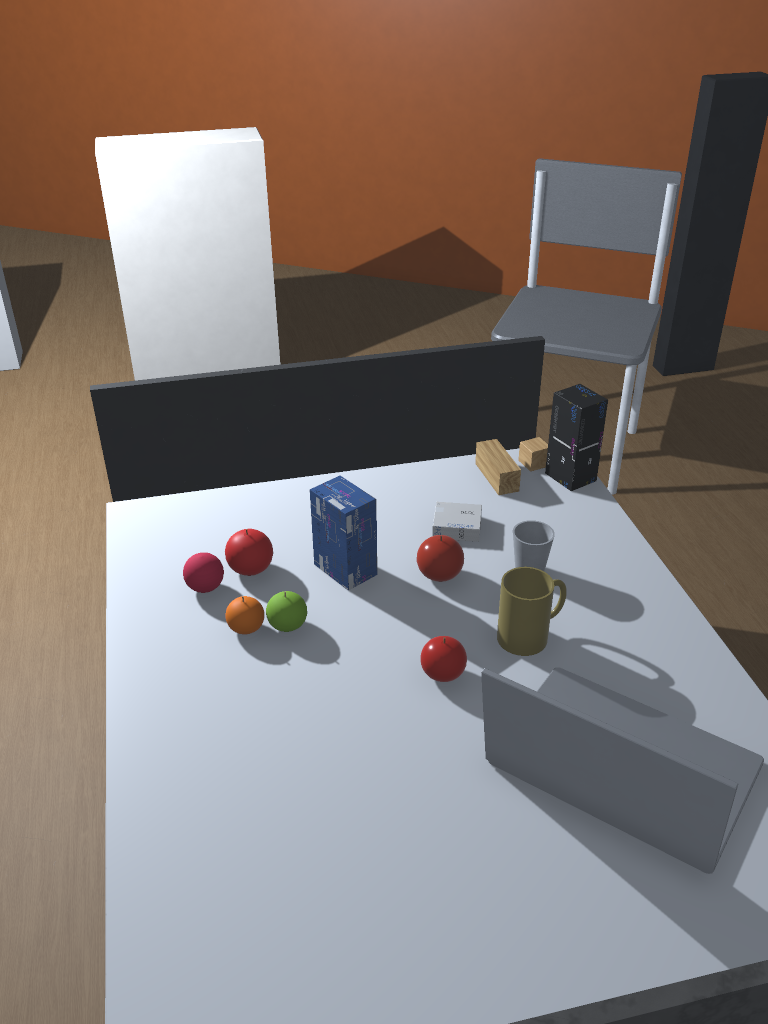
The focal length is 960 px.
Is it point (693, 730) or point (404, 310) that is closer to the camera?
point (693, 730)

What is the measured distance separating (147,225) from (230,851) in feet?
7.859

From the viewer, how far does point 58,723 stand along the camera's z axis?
2184mm

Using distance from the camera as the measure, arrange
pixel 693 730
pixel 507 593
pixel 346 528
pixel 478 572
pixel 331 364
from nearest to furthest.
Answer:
pixel 693 730 < pixel 507 593 < pixel 346 528 < pixel 478 572 < pixel 331 364

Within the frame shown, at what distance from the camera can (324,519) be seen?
5.146ft

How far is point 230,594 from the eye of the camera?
1596 mm

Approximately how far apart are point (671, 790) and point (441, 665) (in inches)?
15.53

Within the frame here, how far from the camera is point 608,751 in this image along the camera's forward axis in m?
1.119

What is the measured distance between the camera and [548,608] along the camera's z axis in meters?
1.436

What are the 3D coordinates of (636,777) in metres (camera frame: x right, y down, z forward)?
(0.293, 0.308, 1.119)

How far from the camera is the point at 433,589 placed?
5.259 feet

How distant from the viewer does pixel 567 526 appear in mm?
1745

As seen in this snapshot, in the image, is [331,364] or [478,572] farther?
[331,364]

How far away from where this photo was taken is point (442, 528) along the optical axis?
1.702m

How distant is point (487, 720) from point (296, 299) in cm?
318.8

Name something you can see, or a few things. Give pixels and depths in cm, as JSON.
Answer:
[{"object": "block", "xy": [498, 467], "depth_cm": 181.6}, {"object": "cup", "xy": [532, 544], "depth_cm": 156.6}]

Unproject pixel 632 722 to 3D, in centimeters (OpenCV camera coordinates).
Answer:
(34.7, 29.4, 134.6)

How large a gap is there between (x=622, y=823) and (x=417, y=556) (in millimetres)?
565
